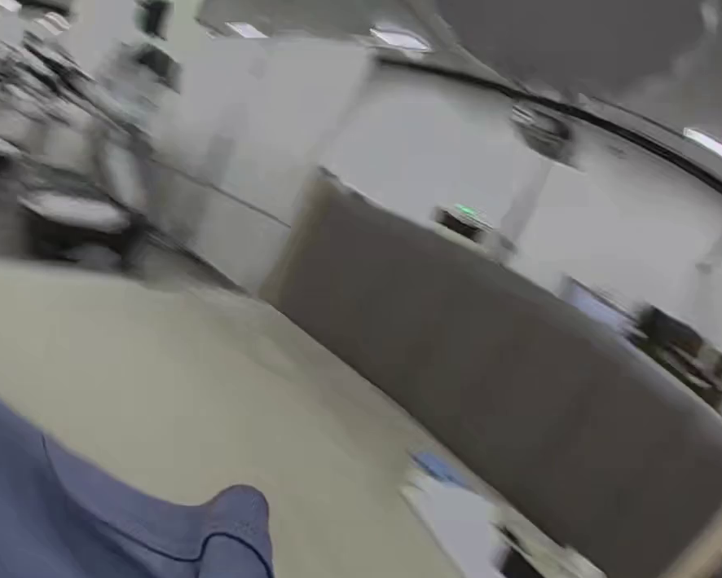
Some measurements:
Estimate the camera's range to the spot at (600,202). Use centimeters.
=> 695.5
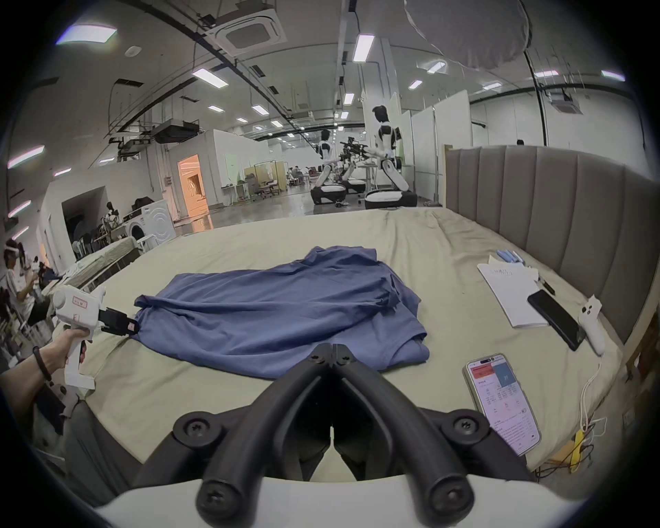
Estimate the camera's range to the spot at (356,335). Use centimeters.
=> 27.5
